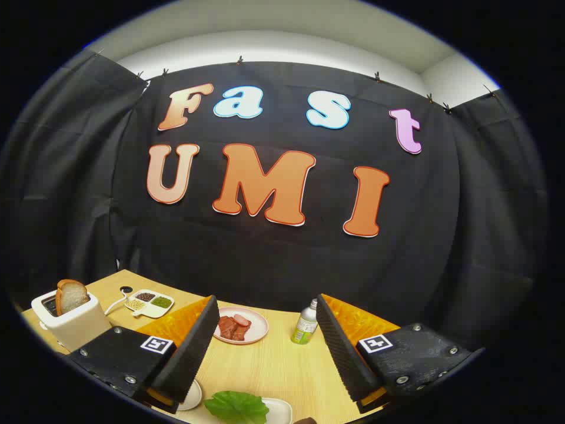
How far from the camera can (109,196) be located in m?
0.743

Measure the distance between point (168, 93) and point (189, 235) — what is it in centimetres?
91.7

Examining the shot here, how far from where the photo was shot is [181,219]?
74.4 centimetres

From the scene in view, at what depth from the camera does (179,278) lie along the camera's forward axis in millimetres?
767

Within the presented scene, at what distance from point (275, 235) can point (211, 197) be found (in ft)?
0.996

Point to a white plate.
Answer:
[192, 396]

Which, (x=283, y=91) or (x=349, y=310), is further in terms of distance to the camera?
(x=283, y=91)

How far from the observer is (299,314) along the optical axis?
613 millimetres

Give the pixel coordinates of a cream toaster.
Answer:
(71,320)

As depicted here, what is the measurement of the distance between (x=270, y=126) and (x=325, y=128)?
0.217m

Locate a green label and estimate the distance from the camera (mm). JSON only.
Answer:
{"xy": [301, 335], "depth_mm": 416}

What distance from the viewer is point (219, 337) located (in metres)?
0.389

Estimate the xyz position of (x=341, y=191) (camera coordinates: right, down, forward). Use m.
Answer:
(0.216, -0.086, 0.684)

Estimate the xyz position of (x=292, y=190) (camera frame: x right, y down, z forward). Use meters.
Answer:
(0.035, -0.088, 0.688)

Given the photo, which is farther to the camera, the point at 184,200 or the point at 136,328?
the point at 184,200

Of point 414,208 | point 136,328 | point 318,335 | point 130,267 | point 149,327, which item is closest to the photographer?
point 149,327

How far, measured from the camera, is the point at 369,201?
26.74 inches

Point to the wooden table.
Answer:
[270,365]

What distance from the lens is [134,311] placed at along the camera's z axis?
1.264 ft

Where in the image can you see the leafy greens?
[236, 406]

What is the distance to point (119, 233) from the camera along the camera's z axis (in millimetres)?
782

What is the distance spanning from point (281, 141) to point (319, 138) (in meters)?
0.145

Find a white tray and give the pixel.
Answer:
(280, 409)
